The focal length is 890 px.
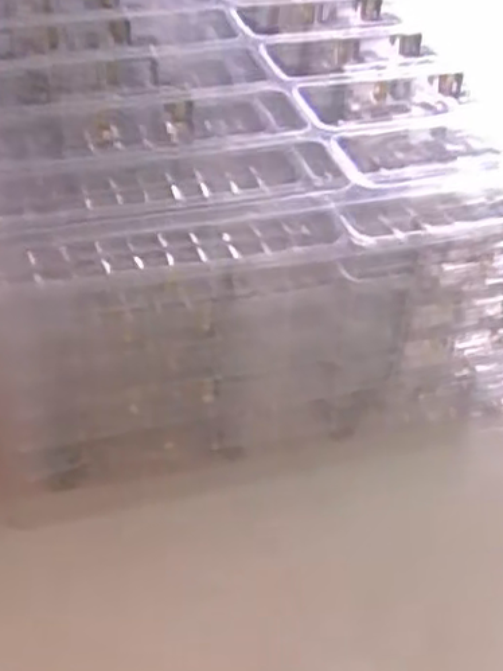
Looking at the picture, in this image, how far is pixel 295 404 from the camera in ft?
1.483

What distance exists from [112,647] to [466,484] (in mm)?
206

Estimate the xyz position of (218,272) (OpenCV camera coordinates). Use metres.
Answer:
(-0.014, -0.026, 0.388)

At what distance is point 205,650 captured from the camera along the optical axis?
392 millimetres

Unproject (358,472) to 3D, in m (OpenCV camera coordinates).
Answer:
(0.058, 0.075, 0.479)

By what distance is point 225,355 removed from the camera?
419 mm

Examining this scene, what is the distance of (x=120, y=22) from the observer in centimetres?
53.8

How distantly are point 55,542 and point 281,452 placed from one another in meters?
0.133

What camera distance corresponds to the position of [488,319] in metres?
0.486

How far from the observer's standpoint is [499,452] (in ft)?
1.633

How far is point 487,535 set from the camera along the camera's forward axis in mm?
447

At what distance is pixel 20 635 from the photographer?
0.390 metres

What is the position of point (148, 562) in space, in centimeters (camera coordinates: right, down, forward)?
(-5.1, 11.2, 42.7)

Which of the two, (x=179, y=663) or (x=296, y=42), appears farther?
(x=296, y=42)

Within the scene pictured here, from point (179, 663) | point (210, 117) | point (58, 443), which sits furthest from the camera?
point (210, 117)

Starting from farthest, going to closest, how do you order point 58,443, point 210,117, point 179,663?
1. point 210,117
2. point 58,443
3. point 179,663

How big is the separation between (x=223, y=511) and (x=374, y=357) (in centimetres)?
11.1

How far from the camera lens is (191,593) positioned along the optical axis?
0.414 m

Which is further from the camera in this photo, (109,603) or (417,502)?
(417,502)

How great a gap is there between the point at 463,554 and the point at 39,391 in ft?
0.728

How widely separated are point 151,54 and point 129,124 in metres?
0.063

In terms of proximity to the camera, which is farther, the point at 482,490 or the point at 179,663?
the point at 482,490

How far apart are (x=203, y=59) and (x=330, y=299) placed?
17.6 cm
